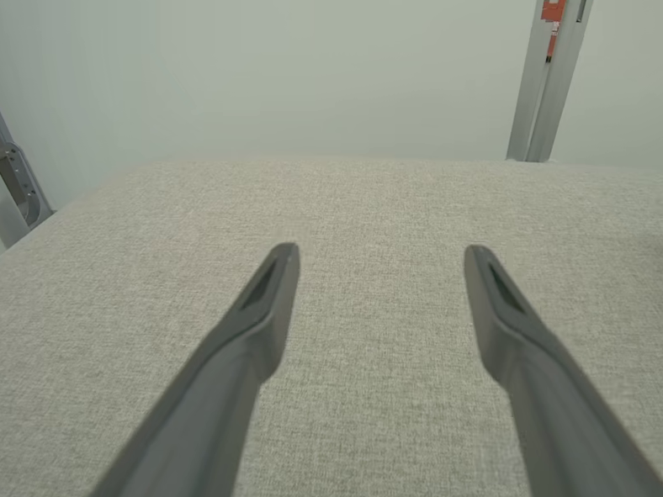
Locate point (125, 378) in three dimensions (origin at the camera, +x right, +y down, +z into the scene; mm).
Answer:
(-108, 69, 226)

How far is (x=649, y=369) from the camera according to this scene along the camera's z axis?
0.198 meters

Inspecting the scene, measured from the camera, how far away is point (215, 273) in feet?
0.938

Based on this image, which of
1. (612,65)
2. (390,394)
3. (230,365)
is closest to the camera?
(230,365)

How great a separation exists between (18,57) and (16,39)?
0.106 ft

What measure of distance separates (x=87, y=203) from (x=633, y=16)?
0.746 metres

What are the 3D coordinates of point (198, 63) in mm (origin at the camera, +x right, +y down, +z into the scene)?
(-226, -316, 704)

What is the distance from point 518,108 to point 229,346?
0.714 meters

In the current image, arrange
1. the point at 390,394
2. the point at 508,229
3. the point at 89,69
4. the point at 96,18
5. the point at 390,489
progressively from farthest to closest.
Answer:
the point at 89,69
the point at 96,18
the point at 508,229
the point at 390,394
the point at 390,489

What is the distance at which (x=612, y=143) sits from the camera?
656 mm

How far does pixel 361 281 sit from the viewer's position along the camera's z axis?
0.265m

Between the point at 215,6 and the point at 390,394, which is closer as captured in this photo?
the point at 390,394

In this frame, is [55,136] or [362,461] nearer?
[362,461]

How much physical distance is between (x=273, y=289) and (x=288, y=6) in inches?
26.03

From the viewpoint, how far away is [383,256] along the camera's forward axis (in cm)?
28.3

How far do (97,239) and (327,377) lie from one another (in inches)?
9.23

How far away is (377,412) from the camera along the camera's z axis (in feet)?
0.645

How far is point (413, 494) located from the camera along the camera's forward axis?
0.169m

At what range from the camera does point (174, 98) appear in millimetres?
752

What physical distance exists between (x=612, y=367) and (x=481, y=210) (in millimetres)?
157

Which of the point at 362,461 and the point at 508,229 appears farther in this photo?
the point at 508,229

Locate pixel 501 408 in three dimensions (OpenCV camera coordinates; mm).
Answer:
(82, 77, 192)

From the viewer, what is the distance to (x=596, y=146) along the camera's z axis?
66.5cm
